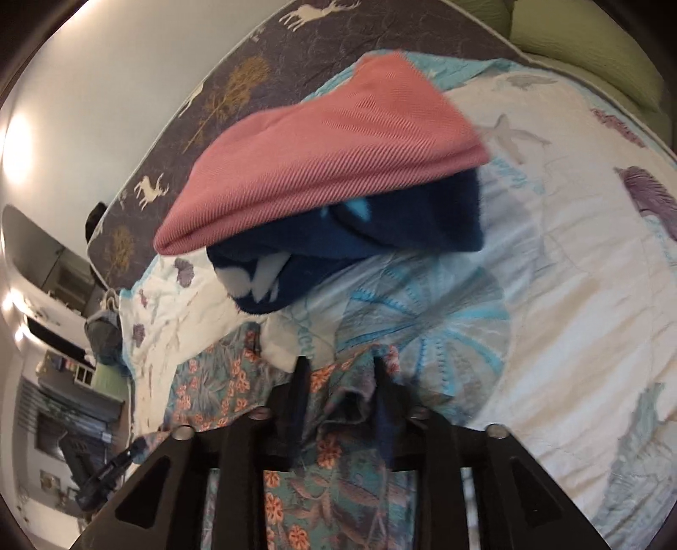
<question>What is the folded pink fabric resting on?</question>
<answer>It is resting on a folded navy blue fabric.</answer>
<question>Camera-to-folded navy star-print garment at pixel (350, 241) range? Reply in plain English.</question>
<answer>Maybe 14.3 centimetres.</answer>
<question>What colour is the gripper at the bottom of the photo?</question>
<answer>Black</answer>
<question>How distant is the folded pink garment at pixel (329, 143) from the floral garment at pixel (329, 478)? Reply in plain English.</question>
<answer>16.5 centimetres or so.</answer>
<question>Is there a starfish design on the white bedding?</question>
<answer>Yes, there is a starfish design on the white bedding.</answer>
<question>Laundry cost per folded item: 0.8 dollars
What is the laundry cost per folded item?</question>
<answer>The laundry cost is 0.8 dollars per folded item.</answer>
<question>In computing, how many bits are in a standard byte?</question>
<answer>Eight bits</answer>
